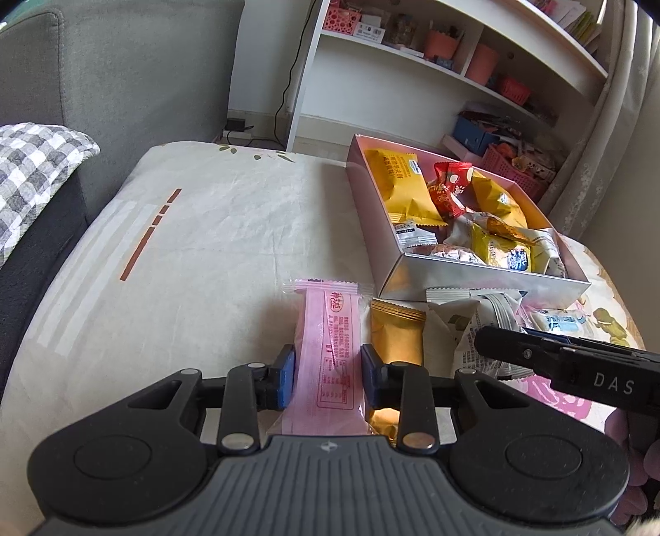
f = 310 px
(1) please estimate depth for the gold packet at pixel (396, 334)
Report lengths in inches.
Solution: 7.5 in
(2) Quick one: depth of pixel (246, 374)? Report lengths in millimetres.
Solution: 94 mm
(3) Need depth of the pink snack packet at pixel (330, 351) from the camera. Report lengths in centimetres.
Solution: 14.1 cm
